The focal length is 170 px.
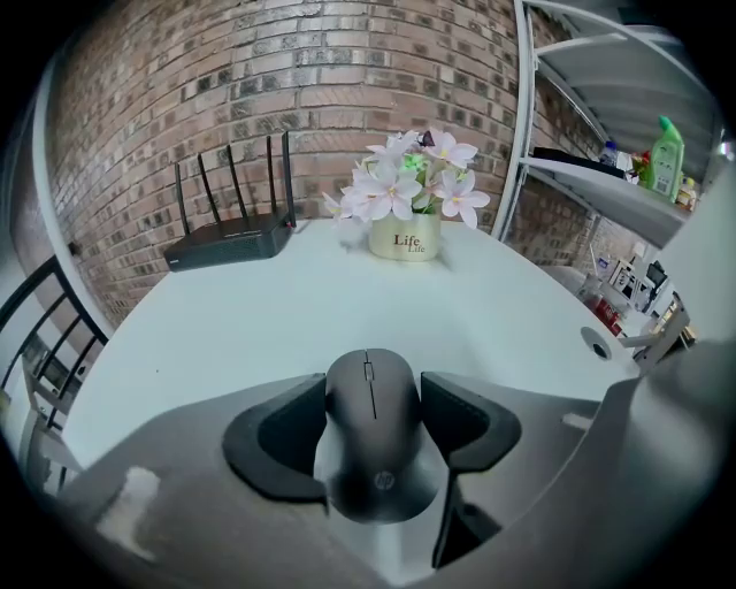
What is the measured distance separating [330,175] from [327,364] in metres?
0.478

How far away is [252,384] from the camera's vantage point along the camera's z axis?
0.377 ft

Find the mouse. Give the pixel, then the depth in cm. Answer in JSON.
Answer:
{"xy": [372, 443], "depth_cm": 6.7}

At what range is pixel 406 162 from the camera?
179mm

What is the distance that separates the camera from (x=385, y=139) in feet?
1.246

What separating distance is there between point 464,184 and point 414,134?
0.285 ft

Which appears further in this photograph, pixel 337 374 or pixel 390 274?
pixel 390 274

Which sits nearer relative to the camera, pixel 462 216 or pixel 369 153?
pixel 462 216

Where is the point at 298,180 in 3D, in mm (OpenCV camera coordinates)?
(-200, -304, 412)

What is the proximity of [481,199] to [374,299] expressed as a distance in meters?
0.177

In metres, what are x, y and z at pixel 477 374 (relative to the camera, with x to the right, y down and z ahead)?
(0.094, 0.074, 0.129)

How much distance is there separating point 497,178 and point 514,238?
292 mm

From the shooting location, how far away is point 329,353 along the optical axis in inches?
5.70

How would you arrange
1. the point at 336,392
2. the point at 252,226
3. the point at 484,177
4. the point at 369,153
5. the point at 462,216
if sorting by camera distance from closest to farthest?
the point at 336,392
the point at 462,216
the point at 252,226
the point at 369,153
the point at 484,177

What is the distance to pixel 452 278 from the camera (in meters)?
0.246

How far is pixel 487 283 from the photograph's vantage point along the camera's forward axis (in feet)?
0.788

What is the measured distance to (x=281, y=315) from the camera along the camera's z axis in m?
0.177

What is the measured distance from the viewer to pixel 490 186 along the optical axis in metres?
0.482
